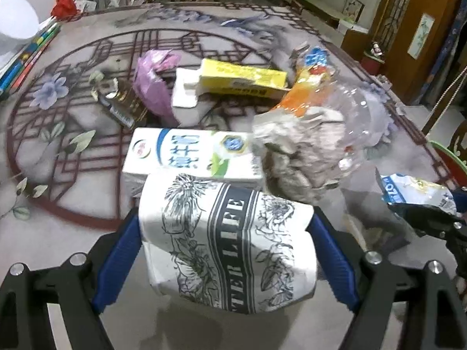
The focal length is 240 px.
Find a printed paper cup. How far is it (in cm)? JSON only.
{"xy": [228, 245], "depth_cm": 9.2}
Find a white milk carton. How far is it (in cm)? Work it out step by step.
Location: (189, 155)
Edge pixels: (124, 162), (255, 155)
Apparent size = sqrt((255 - 124)^2 + (162 - 155)^2) = 131 px
Physical size ≈ 10.6 cm
Distance from the camera = focal length * physical size / apparent size = 240 * 10.6 / 131 = 19.4 cm
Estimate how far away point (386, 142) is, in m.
0.295
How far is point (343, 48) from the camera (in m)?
2.307
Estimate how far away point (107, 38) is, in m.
0.416
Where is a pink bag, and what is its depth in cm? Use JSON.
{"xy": [154, 84], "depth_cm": 20.5}
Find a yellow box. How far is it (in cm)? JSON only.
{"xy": [243, 81], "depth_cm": 27.1}
